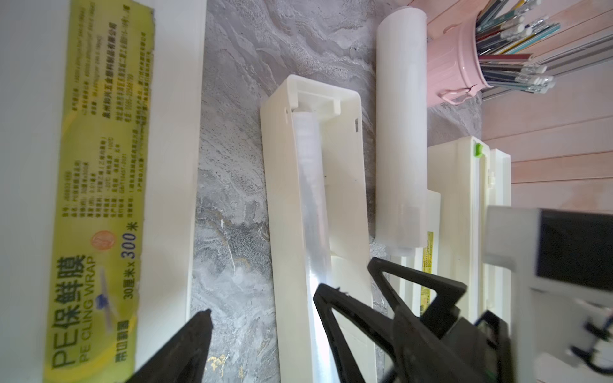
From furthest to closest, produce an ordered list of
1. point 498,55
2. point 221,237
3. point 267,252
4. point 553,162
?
point 553,162 → point 498,55 → point 267,252 → point 221,237

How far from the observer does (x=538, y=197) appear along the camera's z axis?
54.9 centimetres

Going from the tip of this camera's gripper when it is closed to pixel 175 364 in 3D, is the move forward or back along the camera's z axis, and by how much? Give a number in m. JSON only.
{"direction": "back", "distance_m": 0.029}

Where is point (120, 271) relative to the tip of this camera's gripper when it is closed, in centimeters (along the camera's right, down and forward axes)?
(-8.3, -1.8, 0.3)

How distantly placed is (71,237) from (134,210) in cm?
2.3

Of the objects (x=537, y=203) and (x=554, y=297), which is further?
(x=537, y=203)

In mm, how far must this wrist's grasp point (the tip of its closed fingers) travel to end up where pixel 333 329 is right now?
58

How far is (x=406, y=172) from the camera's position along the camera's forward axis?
10.97 inches

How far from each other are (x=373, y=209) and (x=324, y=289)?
0.197m

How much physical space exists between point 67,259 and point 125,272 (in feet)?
0.067

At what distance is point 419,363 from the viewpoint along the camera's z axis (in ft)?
0.247

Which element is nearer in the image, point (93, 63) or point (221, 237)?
point (93, 63)

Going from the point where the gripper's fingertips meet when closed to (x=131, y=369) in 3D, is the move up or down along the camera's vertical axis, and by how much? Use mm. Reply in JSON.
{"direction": "down", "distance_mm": 25}

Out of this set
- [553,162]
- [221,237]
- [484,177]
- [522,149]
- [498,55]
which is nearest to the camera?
[221,237]

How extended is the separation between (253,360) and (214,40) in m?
0.301

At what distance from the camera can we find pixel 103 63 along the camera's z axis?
9.6 cm

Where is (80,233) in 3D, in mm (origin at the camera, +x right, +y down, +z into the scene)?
(-94, 15, 91)

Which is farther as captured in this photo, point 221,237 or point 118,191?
point 221,237

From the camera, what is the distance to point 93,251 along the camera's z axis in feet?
0.306

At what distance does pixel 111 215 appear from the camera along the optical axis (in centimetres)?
9.7

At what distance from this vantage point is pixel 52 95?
0.087 m

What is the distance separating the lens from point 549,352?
0.091 m

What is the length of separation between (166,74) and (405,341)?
158 millimetres

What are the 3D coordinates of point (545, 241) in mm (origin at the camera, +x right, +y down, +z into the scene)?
(109, 19, 96)

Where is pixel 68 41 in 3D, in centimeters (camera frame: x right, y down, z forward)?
(-9.8, -6.1, 9.0)

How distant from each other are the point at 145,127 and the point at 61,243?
57mm

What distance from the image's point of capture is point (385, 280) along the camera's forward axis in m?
0.200
